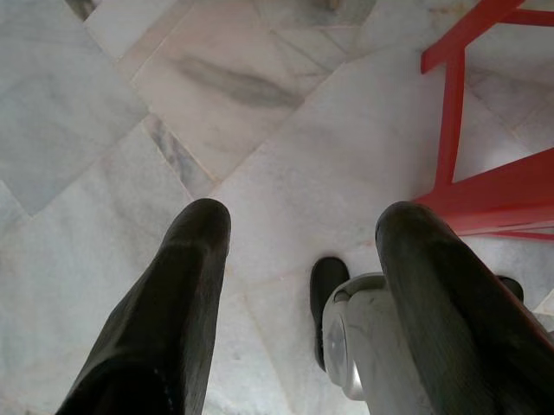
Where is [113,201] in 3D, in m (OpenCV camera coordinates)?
(-0.314, -0.010, 0.664)

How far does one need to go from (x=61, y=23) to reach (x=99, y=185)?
32.9cm

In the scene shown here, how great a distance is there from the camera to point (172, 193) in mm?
654

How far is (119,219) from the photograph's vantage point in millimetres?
662

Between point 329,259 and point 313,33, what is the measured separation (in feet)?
1.354

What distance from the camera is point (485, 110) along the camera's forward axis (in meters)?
0.614

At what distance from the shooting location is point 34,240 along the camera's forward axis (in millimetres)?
674

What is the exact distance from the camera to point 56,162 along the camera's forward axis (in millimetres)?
677

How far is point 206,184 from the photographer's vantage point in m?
0.649

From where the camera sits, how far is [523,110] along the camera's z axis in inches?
23.98

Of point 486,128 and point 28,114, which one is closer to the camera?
point 486,128

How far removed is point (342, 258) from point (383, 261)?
53.6 cm

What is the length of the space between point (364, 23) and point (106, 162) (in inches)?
21.46

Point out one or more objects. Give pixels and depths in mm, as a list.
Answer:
- red stool leg (450, 113): 505 mm

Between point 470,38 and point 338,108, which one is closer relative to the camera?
point 470,38

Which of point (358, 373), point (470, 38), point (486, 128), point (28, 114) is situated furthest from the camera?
point (28, 114)

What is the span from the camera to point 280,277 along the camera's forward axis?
631mm

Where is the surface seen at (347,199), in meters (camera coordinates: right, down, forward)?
(0.121, -0.013, 0.627)
